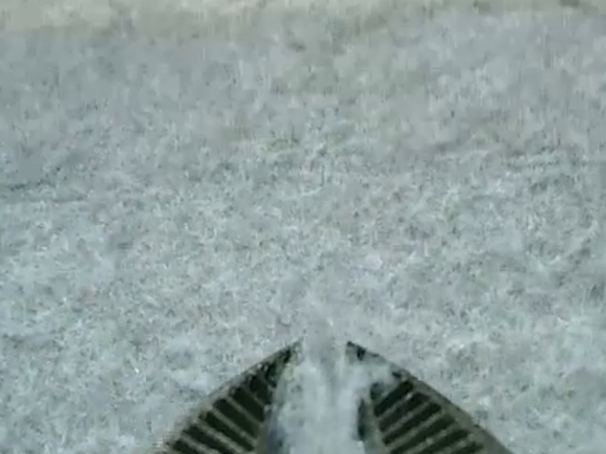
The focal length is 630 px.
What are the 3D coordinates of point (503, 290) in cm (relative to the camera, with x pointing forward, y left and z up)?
(19.9, -6.5, -2.1)

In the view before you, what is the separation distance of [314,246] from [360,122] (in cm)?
5.2

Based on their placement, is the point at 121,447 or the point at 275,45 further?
the point at 275,45

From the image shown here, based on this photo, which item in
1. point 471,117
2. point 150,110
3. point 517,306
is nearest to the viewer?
point 517,306

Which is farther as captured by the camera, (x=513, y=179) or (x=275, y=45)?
(x=275, y=45)

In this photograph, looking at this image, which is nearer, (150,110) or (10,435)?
(10,435)

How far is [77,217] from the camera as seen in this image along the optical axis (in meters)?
0.238

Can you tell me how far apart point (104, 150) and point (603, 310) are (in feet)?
0.616

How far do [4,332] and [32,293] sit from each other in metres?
0.016

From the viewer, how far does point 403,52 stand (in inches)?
9.63

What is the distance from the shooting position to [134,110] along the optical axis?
0.833 feet

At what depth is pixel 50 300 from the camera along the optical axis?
22.5 cm

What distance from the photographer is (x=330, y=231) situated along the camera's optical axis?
0.716 ft

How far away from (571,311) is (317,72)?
12.9 cm

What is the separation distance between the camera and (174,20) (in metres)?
0.270

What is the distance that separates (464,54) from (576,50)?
0.131 feet

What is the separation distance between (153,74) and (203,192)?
60 mm

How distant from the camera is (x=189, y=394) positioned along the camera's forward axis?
201 millimetres

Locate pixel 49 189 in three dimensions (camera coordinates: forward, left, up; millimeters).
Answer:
(245, 96, 14)

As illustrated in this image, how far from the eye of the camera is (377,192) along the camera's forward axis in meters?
0.222

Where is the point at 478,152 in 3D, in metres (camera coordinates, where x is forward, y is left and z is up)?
(0.222, -0.062, 0.027)

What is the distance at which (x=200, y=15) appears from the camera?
10.57 inches

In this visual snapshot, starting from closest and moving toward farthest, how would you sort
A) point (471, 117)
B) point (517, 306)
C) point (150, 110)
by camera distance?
point (517, 306) → point (471, 117) → point (150, 110)
